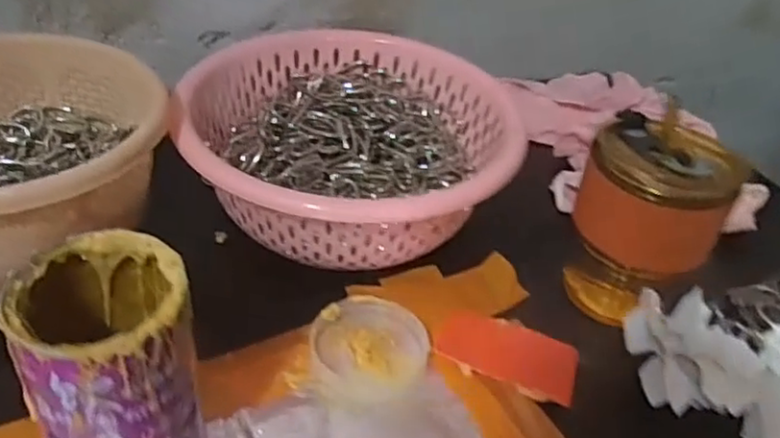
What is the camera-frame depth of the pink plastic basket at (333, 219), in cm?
49.8
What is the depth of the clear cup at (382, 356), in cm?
39.0
